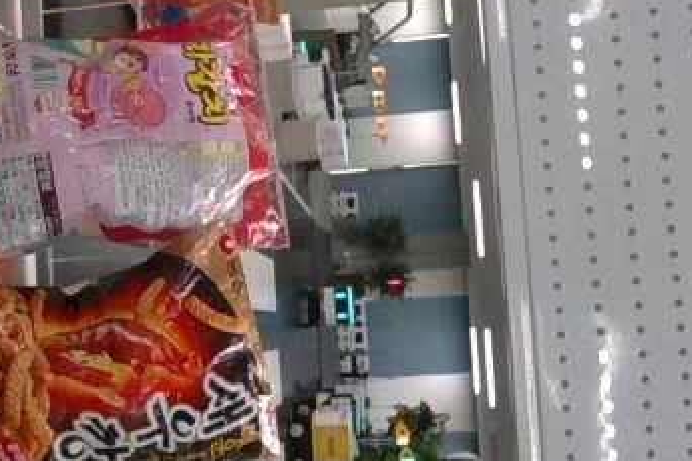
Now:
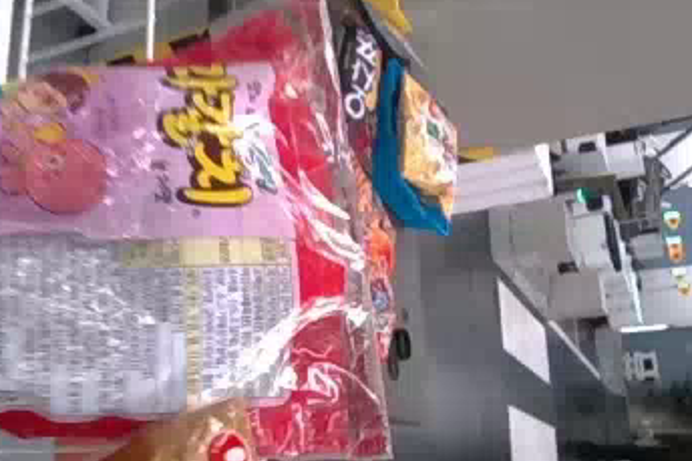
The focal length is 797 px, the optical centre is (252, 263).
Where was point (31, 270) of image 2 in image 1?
[133, 157]
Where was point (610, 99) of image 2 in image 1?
out of view
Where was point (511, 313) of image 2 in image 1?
hidden
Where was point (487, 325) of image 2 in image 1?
hidden
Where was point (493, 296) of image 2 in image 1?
hidden
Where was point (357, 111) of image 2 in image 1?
out of view
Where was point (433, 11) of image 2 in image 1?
out of view
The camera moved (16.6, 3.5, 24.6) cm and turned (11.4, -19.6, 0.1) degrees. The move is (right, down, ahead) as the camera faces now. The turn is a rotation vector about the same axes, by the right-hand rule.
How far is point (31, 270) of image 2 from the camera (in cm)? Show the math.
Same point in image 1: (133, 157)
Lens distortion: small
With the camera's turn undone = (133, 157) rotated by (-11.4, 19.6, -0.1) degrees = (409, 318)
Disparity in x = 409 − 31 = 378 px
Pixels from centre = 409 − 252 = 157 px
Depth = (focal length × move right − pixels from centre × move ahead) / disparity = (797 × 16.6 − 157 × 24.6) / 378 = (13230.2 − 3862.2) / 378 = 9368 / 378 = 24.8 cm
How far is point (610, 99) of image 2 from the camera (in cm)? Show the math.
Same point in image 1: out of view, so can't triangulate
Estimated depth ≈ 183.9 cm
